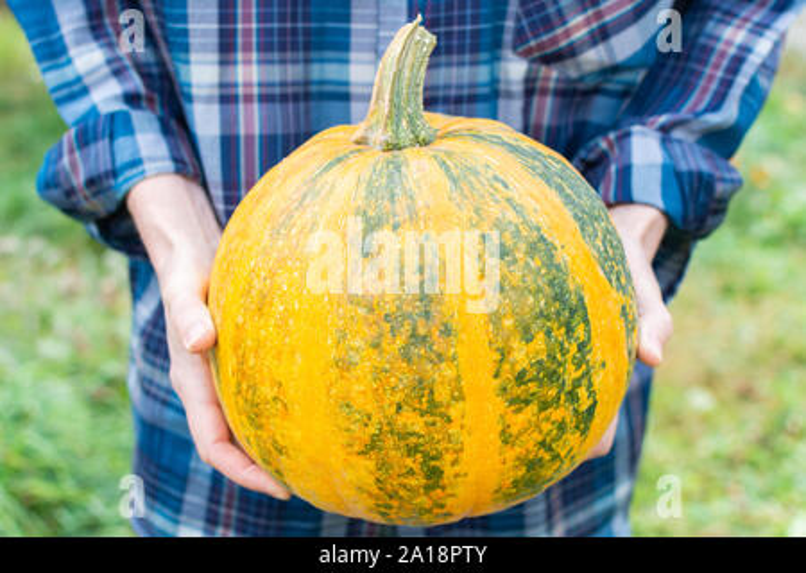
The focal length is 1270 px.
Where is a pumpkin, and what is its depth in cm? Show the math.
Position in the image: (412, 323)
Edges: (420, 25), (420, 523)
Apparent size = 523 - 25 = 498 px
Actual size ≈ 28.7 cm
Depth = focal length * actual size / apparent size = 1270 * 28.7 / 498 = 73.2 cm
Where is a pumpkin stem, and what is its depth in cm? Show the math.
Position in the image: (400, 94)
Edges: (387, 149), (418, 15)
Apparent size = sqrt((418 - 387)^2 + (149 - 15)^2) = 138 px
Actual size ≈ 8.2 cm
Depth = focal length * actual size / apparent size = 1270 * 8.2 / 138 = 75.5 cm
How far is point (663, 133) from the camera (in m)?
0.918
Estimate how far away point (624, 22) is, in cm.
88.4
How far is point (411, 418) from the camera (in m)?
0.718
